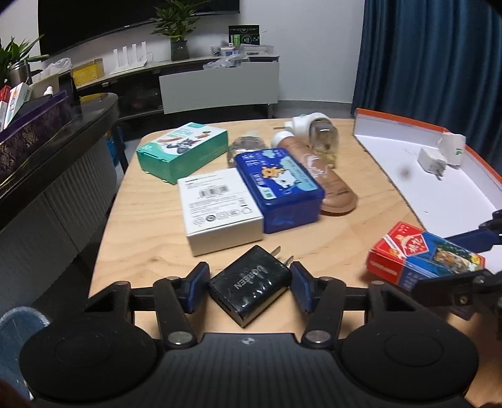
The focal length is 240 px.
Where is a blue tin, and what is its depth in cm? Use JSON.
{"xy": [279, 188], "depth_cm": 18.6}
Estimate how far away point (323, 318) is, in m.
0.070
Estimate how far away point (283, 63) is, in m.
1.366
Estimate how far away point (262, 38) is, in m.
1.216
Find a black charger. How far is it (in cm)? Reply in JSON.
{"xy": [251, 287], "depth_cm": 13.2}
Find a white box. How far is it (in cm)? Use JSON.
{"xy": [219, 209], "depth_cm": 17.7}
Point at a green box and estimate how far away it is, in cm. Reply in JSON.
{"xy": [183, 151], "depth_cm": 24.1}
